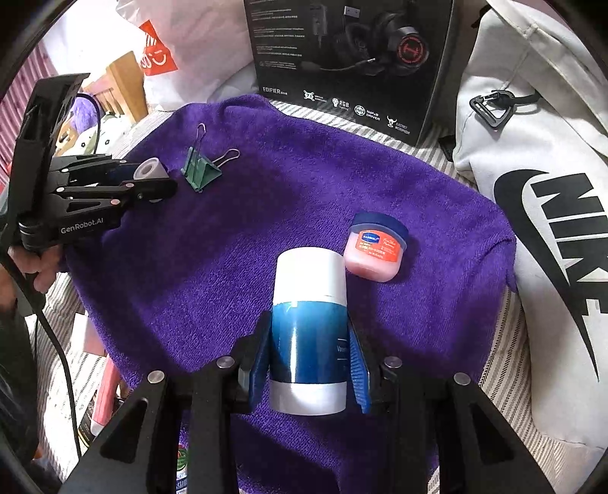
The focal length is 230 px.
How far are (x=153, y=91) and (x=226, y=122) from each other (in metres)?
0.20

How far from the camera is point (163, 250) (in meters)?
0.15

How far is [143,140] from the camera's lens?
18.2 centimetres

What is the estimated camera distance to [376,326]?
123mm

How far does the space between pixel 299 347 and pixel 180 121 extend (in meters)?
0.26

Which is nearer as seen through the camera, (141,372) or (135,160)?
(141,372)

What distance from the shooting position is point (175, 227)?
162 millimetres

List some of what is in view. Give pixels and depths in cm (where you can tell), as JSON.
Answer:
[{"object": "grey Nike bag", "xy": [540, 198]}, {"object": "blue lid", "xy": [380, 222], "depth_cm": 13.0}, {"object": "black headset box", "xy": [353, 57]}, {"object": "green binder clip", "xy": [199, 171], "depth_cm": 16.8}, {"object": "purple towel", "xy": [265, 213], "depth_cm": 16.0}]

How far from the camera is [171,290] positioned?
0.14 meters

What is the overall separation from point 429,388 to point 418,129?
0.692ft

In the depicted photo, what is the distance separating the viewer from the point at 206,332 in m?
0.13

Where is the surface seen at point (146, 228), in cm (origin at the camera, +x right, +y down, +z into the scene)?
(-13.9, -2.6, 16.5)

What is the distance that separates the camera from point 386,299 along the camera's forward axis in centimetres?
12.9

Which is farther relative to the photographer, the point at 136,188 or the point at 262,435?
the point at 136,188

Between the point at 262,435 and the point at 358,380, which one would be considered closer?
the point at 358,380

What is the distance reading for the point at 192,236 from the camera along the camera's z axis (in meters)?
0.16

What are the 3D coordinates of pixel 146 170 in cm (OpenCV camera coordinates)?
(-14.3, -7.8, 15.9)

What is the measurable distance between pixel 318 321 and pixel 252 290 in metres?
0.06
